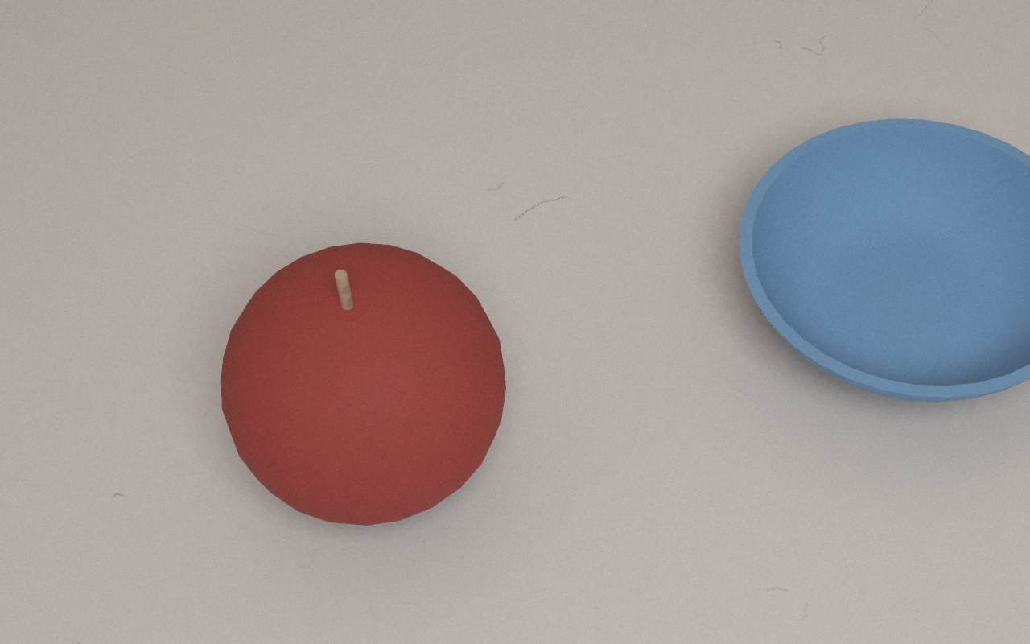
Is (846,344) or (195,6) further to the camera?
(195,6)

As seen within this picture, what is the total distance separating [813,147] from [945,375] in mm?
65

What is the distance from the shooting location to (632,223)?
1.345ft

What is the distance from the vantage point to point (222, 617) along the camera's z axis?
349mm

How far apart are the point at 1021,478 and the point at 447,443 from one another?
0.436 feet

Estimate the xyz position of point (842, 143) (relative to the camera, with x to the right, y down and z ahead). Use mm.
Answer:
(81, -44, 395)

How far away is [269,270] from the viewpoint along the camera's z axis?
406mm

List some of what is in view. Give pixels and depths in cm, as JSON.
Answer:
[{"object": "bowl", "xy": [897, 258], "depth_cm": 39.4}]

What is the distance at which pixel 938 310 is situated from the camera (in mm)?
384

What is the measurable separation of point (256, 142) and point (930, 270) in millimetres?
181

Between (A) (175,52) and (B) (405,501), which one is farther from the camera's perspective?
(A) (175,52)

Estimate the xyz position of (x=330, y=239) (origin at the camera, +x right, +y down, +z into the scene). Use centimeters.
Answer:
(-4.8, -2.1, 41.2)

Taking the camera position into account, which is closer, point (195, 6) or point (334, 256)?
point (334, 256)

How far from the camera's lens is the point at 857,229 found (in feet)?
1.310

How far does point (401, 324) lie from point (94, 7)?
0.199m

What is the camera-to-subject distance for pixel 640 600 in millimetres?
346

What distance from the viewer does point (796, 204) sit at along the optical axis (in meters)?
0.393

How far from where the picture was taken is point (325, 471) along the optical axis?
0.324 m
